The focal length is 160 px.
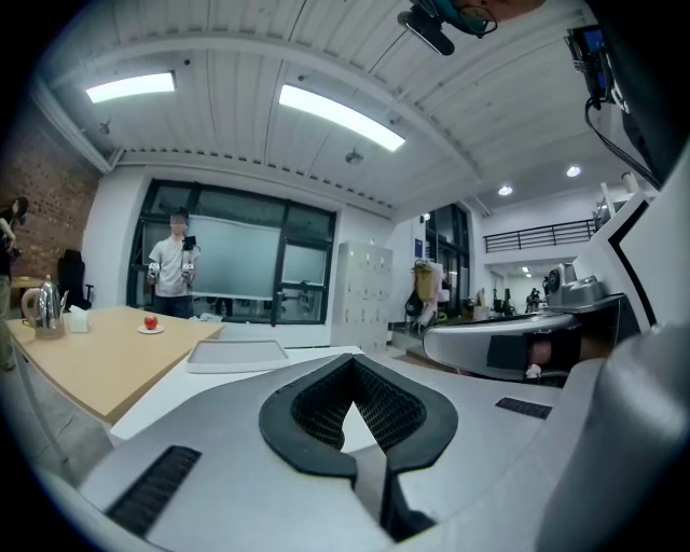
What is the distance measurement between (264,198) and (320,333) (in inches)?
102.27

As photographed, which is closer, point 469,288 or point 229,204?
point 229,204

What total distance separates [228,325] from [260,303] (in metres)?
0.621

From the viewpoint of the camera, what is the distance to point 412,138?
1540mm

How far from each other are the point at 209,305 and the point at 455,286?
6.760 meters

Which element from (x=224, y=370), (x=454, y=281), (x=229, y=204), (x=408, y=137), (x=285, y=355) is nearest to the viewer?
(x=224, y=370)

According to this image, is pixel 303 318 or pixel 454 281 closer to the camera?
pixel 303 318

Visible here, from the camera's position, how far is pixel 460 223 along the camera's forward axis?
5825 millimetres

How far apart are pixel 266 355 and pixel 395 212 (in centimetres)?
349.2

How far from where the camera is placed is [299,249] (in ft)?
9.327

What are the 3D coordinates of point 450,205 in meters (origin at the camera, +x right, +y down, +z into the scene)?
(3.872, -2.698, 5.517)

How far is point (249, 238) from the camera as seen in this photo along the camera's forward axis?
7.973ft

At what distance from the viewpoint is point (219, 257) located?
86.02 inches

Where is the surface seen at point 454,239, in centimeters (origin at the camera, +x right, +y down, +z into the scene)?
(385.7, -128.7, 541.9)

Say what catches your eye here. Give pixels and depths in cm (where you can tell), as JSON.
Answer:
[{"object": "grey dish", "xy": [236, 355], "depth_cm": 54.8}, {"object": "person", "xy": [170, 274]}]

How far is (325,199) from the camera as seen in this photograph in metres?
2.714

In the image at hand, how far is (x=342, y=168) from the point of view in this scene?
226.0 cm

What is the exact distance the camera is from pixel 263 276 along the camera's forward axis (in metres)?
2.524
